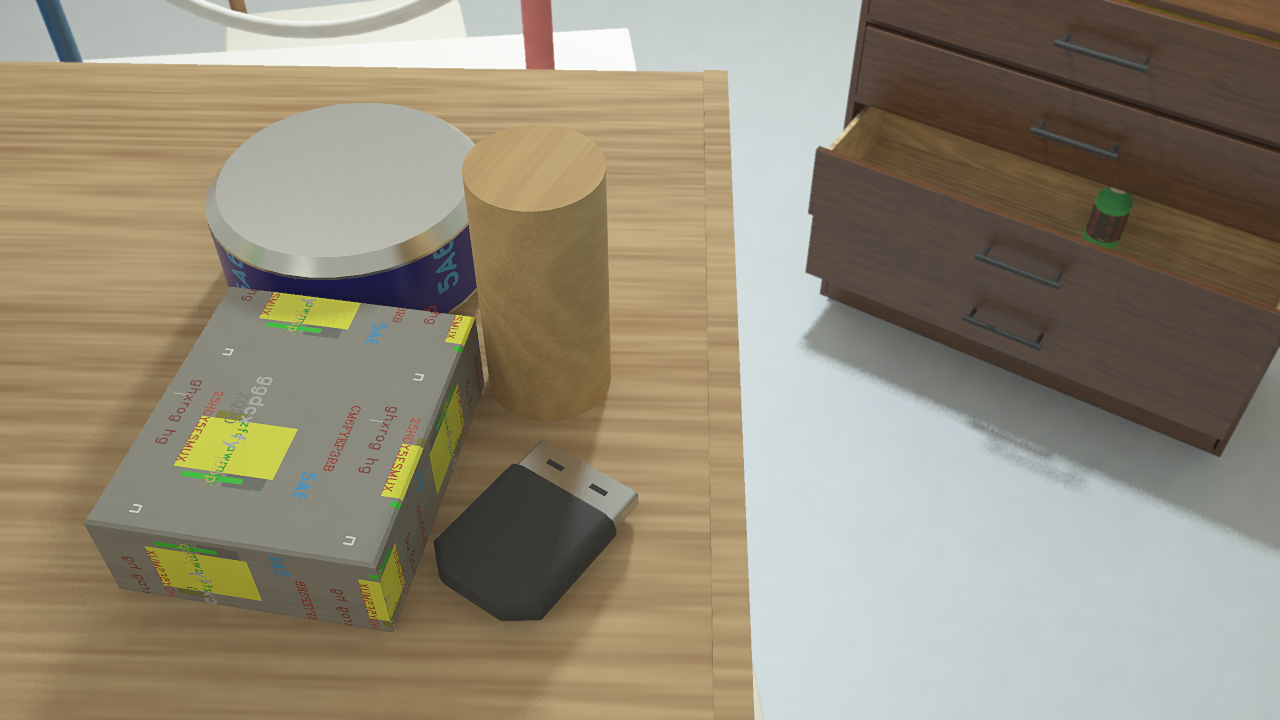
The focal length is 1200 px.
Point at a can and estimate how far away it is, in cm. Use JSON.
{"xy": [348, 209], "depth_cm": 35.3}
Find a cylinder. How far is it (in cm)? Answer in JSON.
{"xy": [541, 268], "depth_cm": 30.0}
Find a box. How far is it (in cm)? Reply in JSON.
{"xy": [295, 459], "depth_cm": 29.5}
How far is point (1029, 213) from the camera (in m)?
2.081
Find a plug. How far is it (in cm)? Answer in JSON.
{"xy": [532, 534], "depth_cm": 30.3}
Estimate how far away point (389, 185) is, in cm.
36.1
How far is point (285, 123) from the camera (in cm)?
38.3
